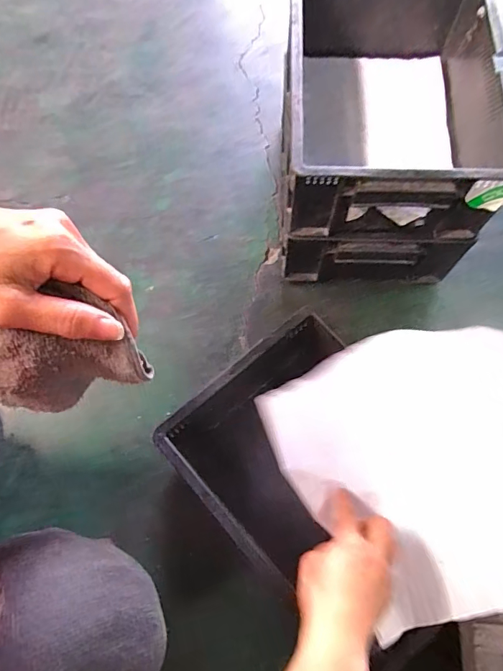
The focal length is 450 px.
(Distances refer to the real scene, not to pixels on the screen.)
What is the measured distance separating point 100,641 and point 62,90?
3.083 feet

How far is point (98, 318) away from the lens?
0.800 feet

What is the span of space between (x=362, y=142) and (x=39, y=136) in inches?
21.72

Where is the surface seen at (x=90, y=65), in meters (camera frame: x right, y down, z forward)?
(-0.301, -0.496, 0.895)

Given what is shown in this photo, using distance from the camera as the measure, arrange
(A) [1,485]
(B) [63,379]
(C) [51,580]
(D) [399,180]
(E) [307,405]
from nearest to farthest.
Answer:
(C) [51,580] → (B) [63,379] → (E) [307,405] → (D) [399,180] → (A) [1,485]

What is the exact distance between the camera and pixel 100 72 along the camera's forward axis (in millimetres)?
890

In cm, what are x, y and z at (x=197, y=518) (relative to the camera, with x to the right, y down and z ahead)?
(-7.0, 23.8, 55.5)

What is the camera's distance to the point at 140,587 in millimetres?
247

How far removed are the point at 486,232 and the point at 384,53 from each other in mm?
313

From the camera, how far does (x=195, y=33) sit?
92.4 centimetres

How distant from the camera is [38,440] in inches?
23.76

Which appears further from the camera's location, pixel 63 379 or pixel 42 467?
pixel 42 467

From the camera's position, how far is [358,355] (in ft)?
1.202

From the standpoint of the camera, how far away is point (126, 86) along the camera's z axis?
87.7 centimetres

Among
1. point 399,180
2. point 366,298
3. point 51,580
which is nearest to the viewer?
point 51,580

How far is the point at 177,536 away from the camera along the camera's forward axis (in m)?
0.547

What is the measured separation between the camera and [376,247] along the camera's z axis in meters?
0.605

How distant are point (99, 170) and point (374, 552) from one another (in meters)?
0.727

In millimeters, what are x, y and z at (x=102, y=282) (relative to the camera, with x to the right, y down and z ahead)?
(-83, -28, 252)

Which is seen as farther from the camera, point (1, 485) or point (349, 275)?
point (349, 275)

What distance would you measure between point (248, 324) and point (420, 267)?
0.866 feet

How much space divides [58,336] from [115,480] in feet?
1.275
